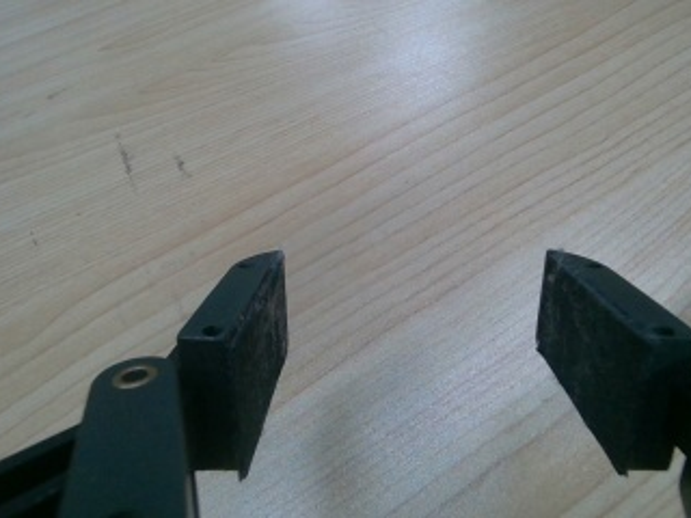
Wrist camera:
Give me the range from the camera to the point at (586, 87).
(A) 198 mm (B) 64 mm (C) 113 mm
(A) 198 mm
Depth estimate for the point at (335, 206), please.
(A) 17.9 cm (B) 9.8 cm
(A) 17.9 cm
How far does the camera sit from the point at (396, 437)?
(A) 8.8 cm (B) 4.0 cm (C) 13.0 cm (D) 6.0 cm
(C) 13.0 cm
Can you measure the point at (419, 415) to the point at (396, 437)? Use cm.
0.9 cm
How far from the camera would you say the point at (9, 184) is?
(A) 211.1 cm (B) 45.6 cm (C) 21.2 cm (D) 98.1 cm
(C) 21.2 cm
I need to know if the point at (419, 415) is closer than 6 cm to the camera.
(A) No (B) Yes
(A) No
